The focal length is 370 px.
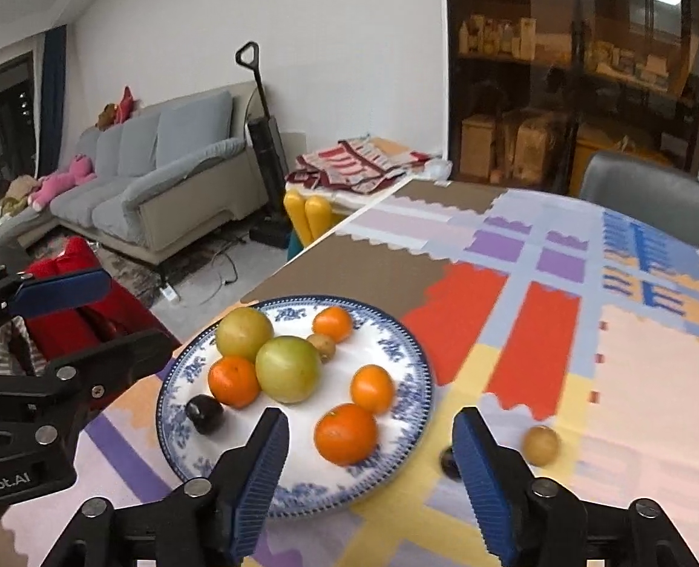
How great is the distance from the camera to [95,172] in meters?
2.890

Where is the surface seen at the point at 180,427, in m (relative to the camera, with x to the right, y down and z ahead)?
(-0.130, 0.105, 0.246)

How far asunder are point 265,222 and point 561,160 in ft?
5.146

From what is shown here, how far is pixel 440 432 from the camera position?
0.241m

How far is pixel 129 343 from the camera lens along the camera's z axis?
11.3 cm

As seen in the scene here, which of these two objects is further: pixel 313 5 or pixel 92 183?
pixel 92 183

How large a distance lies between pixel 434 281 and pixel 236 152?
1796 millimetres

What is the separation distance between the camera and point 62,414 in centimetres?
7.9

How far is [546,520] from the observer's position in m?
0.058

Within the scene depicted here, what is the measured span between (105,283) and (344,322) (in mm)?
197

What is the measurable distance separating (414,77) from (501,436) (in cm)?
157.6

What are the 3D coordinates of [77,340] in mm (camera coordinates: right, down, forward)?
(-375, 68, 409)

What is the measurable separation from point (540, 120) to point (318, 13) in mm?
1162

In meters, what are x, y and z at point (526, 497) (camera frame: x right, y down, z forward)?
(0.040, 0.048, 0.067)

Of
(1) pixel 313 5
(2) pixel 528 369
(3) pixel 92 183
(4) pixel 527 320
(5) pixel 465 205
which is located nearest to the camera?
(2) pixel 528 369

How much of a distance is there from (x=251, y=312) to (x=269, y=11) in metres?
1.989

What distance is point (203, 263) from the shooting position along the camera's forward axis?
6.496 feet

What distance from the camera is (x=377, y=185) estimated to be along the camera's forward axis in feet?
4.247

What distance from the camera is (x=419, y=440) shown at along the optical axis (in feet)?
0.734

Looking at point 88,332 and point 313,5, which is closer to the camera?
point 88,332

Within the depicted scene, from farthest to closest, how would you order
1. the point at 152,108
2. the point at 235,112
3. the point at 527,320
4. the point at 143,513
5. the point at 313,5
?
the point at 152,108, the point at 235,112, the point at 313,5, the point at 527,320, the point at 143,513

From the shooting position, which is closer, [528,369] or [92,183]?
[528,369]

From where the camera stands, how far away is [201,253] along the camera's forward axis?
2.054 meters
